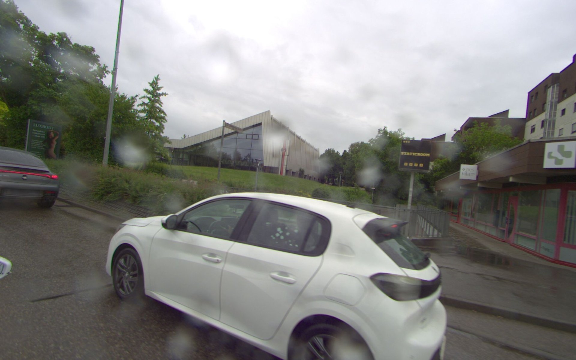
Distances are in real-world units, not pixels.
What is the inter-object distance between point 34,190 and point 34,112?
13.0 metres

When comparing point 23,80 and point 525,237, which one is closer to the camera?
point 525,237

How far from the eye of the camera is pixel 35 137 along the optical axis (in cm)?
1525

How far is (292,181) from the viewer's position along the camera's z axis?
173 ft

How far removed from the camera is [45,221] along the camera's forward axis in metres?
7.49

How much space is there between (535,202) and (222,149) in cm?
1306

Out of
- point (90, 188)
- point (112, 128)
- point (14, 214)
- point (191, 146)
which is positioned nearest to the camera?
point (14, 214)

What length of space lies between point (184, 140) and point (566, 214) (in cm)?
7051

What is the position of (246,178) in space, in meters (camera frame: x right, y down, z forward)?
(-7.45, -1.60, 51.21)

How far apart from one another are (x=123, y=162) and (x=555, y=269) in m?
18.3

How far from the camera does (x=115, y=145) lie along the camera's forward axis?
15.0 m

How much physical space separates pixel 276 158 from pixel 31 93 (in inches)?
1850

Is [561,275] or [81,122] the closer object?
[561,275]

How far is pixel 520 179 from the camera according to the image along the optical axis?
11.7 metres

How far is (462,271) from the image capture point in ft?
23.2

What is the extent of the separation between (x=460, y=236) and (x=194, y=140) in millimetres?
64000

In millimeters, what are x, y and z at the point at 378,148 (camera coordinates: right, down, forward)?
(12982, -5522, 43006)

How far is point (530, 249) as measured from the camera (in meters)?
12.4

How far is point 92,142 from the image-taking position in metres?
14.6

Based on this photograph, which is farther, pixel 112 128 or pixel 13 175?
pixel 112 128

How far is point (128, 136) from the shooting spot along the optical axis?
14798 mm

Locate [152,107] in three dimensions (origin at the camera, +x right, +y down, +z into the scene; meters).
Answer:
(-13.72, -7.77, 29.76)

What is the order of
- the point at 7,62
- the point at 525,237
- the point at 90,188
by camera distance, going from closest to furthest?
the point at 90,188 < the point at 525,237 < the point at 7,62
